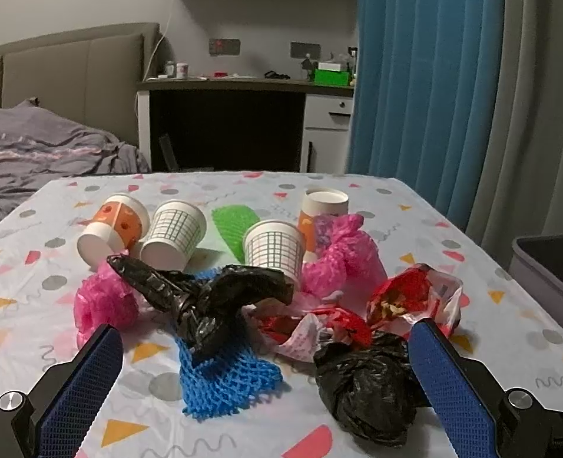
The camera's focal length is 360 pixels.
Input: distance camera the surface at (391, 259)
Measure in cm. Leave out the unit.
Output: 48.2
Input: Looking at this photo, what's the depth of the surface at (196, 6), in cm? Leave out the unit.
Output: 168.9
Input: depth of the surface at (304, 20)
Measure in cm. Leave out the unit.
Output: 181.2
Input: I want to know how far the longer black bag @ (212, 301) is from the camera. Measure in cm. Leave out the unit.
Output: 29.7
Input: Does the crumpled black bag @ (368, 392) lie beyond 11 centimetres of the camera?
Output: Yes
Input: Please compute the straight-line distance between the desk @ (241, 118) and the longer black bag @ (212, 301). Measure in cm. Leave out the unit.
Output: 151.0
